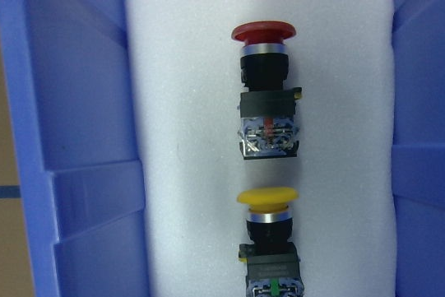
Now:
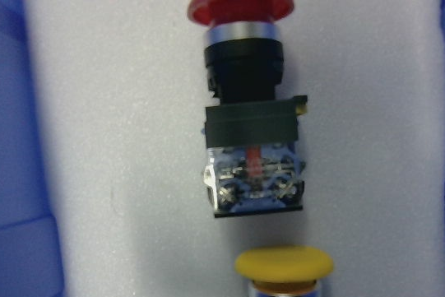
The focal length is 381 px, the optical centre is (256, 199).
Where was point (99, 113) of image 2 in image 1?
[171, 95]
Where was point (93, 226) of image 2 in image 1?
[165, 167]
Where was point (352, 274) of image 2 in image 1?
[329, 204]
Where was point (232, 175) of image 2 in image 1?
[255, 134]
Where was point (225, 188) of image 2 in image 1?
[251, 142]
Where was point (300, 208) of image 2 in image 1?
[295, 156]
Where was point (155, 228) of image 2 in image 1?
[204, 170]
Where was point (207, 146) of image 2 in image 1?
[240, 116]
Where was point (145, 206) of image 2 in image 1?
[198, 156]
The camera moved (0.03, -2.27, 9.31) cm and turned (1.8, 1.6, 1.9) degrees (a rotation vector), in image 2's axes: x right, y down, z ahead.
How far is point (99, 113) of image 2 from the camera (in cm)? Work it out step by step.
In image 1: (171, 95)
Lens distortion: small
Corrected for the turn = (171, 95) rotated by (-1.8, -1.6, -1.9) degrees = (157, 110)
Disparity in x = 157 − 99 = 58 px
Pixels from centre = 157 − 256 = -99 px
Depth = (focal length × move right − pixels from centre × move ahead) / disparity = (381 × 0.03 − (-99) × 9.31) / 58 = (11.43 − (-921.69)) / 58 = 933.12 / 58 = 16.1 cm
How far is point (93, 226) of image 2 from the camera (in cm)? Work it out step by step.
In image 1: (165, 167)
Lens distortion: small
Corrected for the turn = (165, 167) rotated by (-1.8, -1.6, -1.9) degrees = (153, 182)
Disparity in x = 153 − 93 = 60 px
Pixels from centre = 153 − 256 = -103 px
Depth = (focal length × move right − pixels from centre × move ahead) / disparity = (381 × 0.03 − (-103) × 9.31) / 60 = (11.43 − (-958.93)) / 60 = 970.36 / 60 = 16.2 cm
